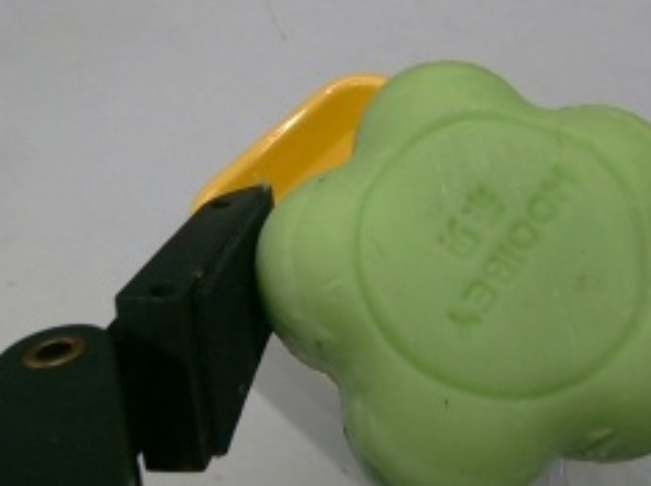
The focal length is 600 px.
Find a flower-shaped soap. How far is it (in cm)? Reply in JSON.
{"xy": [471, 286], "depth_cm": 7.0}
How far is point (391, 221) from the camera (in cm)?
7.2
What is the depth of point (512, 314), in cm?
7.0
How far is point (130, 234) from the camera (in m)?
0.227
